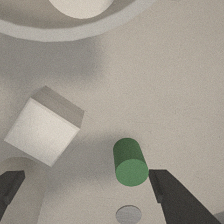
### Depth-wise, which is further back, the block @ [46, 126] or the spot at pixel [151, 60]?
the spot at pixel [151, 60]

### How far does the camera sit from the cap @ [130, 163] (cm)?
about 12.9 cm

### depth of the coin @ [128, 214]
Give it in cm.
about 18.6 cm

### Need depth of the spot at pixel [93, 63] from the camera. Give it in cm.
about 13.5 cm

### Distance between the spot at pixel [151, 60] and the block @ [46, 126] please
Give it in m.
about 0.088 m

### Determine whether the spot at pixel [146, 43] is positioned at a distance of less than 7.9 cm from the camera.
no

